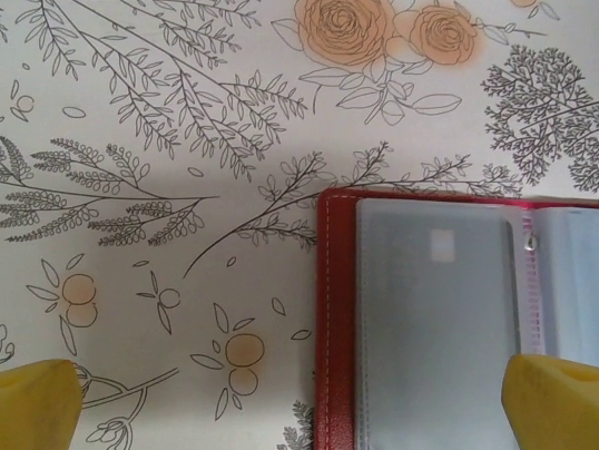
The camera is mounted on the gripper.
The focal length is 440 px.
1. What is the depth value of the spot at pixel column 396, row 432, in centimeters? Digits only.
14.7
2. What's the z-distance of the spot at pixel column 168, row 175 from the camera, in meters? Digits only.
0.150
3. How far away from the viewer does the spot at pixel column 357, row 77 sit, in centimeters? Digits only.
16.7
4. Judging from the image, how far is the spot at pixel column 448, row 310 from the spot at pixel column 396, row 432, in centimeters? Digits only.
4.5
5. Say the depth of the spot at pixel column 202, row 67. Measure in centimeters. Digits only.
15.8
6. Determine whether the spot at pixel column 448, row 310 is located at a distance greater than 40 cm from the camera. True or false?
false
